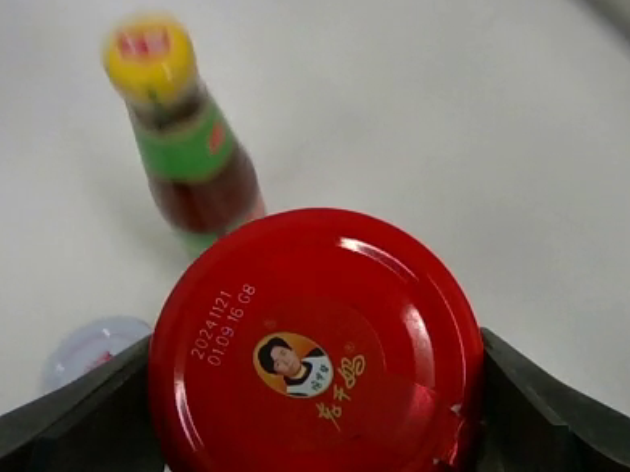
How far is it from the spot at pixel (163,82) over to the spot at pixel (384,28)? Answer in centimetres. Number only. 28.4
How far is it from the spot at pixel (501,216) over to the spot at pixel (8,274)? Answer in centimetres. Number only. 31.6
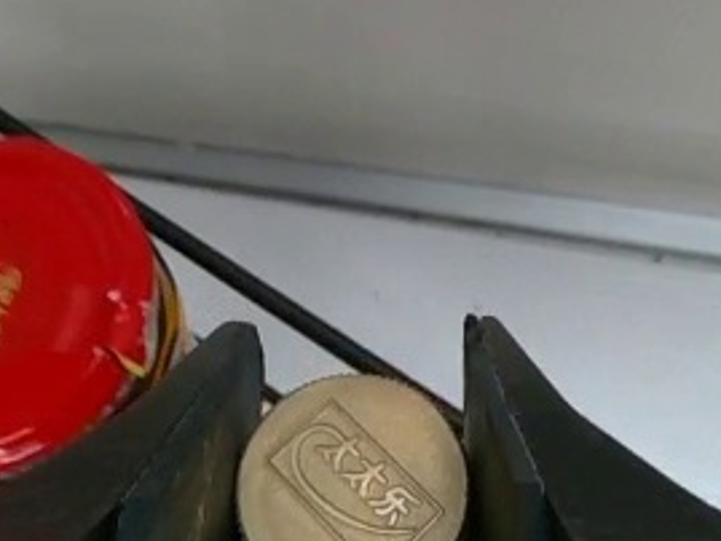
How far is it from the spot at pixel (79,250) over to the spot at pixel (207,368)? Answer in centimetres. Number only. 8.1
How far is it from the spot at pixel (574,536) over to the spot at pixel (542,100)? Answer in centimetres. Number only. 39.0
